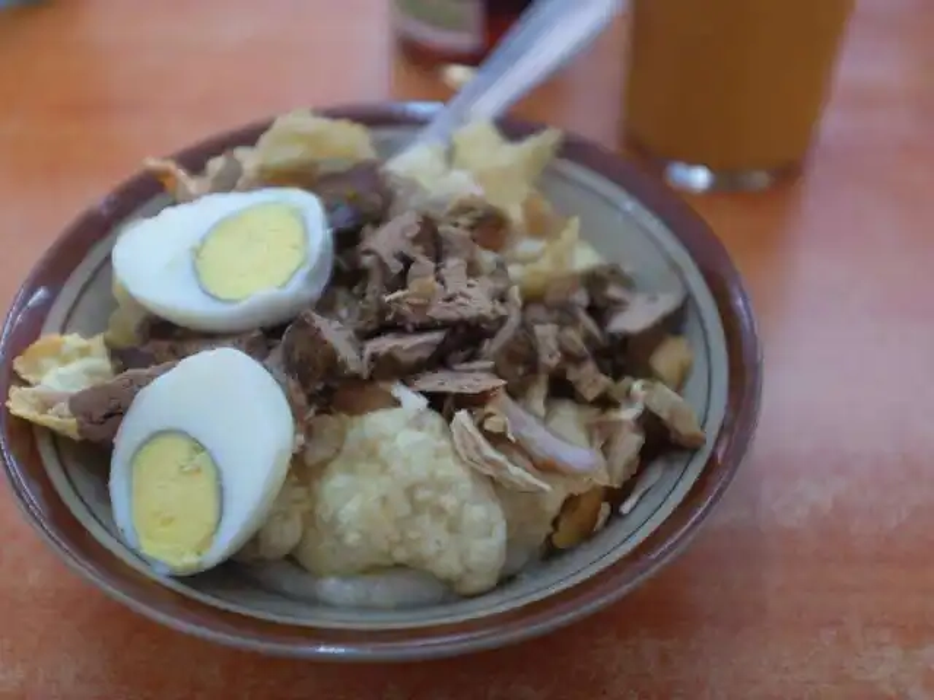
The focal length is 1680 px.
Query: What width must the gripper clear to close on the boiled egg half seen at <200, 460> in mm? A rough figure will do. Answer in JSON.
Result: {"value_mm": 39}
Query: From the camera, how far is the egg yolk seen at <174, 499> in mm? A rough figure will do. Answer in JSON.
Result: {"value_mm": 385}
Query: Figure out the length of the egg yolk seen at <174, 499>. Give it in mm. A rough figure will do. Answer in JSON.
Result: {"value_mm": 31}
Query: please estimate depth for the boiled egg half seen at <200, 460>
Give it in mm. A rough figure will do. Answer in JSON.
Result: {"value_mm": 385}
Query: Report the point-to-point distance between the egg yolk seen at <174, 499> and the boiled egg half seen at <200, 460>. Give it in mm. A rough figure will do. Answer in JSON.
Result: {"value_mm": 11}
